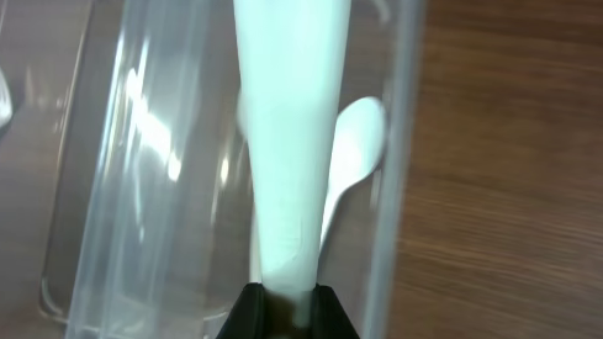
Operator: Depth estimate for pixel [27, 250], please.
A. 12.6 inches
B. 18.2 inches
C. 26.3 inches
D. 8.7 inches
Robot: A. 12.6 inches
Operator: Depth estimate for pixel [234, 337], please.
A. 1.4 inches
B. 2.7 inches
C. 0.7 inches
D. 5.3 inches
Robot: B. 2.7 inches
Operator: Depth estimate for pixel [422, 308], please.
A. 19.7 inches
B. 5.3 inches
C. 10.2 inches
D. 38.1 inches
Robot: C. 10.2 inches
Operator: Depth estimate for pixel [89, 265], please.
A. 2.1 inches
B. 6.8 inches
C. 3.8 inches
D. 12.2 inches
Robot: D. 12.2 inches
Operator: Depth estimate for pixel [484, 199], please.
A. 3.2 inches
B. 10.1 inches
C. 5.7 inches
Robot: B. 10.1 inches
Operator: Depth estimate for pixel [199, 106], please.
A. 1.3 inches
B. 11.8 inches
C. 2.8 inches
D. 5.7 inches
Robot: B. 11.8 inches
